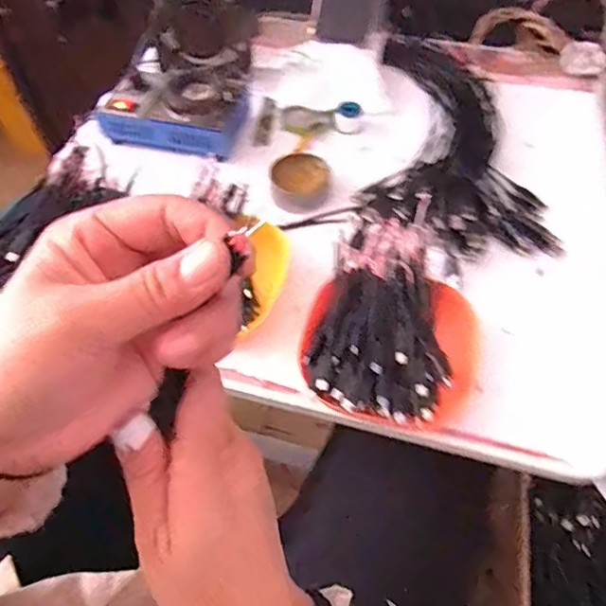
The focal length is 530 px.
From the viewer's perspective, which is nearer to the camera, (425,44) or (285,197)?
(285,197)

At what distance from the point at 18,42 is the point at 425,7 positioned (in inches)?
30.72

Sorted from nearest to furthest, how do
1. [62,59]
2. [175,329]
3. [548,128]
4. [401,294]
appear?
[175,329]
[401,294]
[548,128]
[62,59]

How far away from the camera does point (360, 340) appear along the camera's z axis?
0.413 m

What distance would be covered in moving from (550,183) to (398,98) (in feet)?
0.674

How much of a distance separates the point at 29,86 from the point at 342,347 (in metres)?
1.049

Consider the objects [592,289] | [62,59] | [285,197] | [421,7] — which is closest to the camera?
[592,289]

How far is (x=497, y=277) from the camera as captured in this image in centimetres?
49.0

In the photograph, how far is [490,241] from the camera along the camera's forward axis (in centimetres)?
50.3

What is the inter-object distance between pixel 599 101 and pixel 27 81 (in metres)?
1.072

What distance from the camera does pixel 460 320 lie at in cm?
44.3

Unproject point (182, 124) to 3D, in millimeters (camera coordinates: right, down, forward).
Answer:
(-129, -191, 570)

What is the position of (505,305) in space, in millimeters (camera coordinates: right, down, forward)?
(182, 2, 479)

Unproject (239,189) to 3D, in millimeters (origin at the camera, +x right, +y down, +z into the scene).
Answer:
(-61, -108, 507)

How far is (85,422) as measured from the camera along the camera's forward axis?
20.4 cm

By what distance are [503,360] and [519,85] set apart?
391mm

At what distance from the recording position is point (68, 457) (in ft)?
0.694

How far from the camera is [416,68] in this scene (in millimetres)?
678

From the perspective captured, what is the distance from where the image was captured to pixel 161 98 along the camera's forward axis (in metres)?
0.584

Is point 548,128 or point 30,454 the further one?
point 548,128

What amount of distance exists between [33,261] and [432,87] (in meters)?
0.586

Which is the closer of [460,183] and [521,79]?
[460,183]

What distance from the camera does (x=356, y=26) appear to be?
0.680 metres
